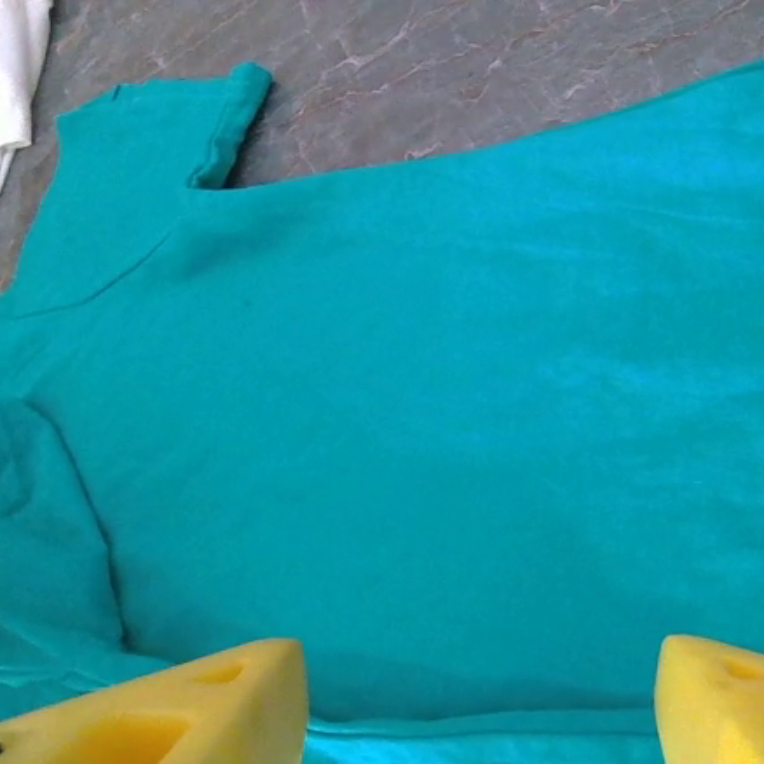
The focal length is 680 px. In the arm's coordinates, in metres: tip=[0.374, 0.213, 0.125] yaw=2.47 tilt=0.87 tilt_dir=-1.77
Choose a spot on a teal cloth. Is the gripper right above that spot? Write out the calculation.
Teal cloth: at (477, 422)
Spot straight below the gripper: (664, 647)
Gap right in the image ≈ -0.055 m
Gap up in the image ≈ 0.069 m
Image right, in the arm's axes = (cos(yaw), sin(yaw)) = (cos(2.47), sin(2.47)) = (-0.783, 0.622)
Image up, in the arm's axes = (-sin(yaw), cos(yaw)) = (-0.622, -0.783)
Move = gap right * image right + gap up * image up = -0.055 * (-0.783, 0.622) + 0.069 * (-0.622, -0.783) = (0.000, -0.088) m
New position = tip + move = (0.374, 0.213) + (0.000, -0.088) = (0.374, 0.125) m
Length of the move = sqrt(0.000^2 + (-0.088)^2) = 0.088 m
Lined up (within 0.02 m)? 0.088 >= 0.02, so no
